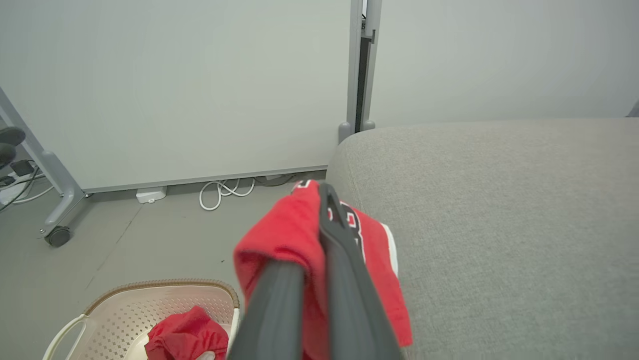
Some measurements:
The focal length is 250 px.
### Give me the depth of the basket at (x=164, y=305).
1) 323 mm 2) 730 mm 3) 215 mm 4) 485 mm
4

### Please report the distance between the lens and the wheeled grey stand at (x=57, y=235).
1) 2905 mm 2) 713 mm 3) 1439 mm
2

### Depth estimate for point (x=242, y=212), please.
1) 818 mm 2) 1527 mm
1

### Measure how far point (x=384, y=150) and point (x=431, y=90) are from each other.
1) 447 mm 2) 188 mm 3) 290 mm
1

